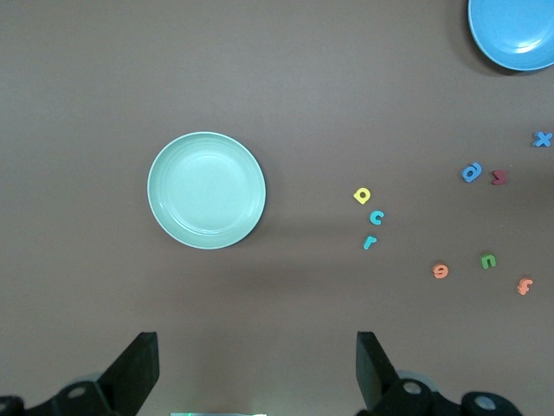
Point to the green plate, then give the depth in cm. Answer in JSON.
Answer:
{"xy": [206, 191], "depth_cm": 58.0}

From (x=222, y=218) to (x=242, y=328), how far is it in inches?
8.53

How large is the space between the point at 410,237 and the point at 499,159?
0.20m

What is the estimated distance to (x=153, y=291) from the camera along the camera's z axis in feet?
2.04

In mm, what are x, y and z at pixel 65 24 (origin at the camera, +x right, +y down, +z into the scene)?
(-342, -299, 532)

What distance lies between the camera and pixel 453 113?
22.08 inches

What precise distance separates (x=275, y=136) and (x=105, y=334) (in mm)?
494

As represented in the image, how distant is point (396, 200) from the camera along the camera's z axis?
1.934ft

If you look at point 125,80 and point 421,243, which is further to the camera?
point 421,243

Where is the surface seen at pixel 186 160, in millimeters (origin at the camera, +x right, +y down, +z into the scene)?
(-158, -87, 570)

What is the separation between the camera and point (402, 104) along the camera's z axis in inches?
21.95

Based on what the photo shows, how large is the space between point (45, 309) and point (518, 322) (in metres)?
0.90

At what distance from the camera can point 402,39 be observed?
53.8 centimetres

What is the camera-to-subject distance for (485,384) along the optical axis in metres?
0.66

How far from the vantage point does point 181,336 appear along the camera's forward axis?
641mm

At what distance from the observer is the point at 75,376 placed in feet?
2.16

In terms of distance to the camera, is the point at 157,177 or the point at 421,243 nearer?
the point at 157,177
